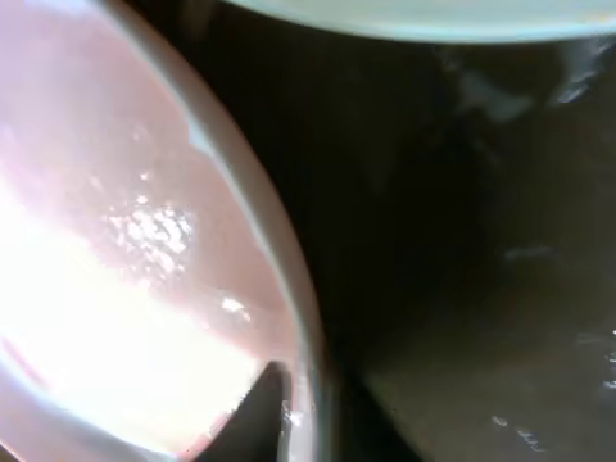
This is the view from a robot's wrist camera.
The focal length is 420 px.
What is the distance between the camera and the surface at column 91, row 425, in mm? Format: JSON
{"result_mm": 158}
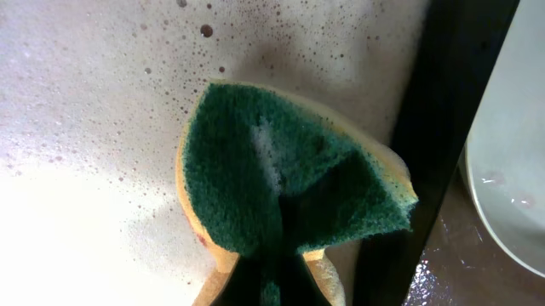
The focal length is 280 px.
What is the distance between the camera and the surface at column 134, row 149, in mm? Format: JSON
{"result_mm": 113}
